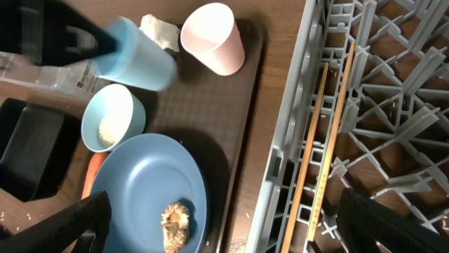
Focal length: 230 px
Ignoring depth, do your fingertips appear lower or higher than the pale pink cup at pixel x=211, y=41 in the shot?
lower

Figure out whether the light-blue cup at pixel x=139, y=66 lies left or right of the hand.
left

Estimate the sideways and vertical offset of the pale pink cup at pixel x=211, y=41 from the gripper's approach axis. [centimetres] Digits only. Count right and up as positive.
(-2, +4)

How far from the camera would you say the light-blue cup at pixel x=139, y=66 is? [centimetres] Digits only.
27

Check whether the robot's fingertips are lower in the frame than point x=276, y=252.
no

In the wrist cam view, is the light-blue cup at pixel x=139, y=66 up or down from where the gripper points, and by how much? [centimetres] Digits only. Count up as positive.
+2

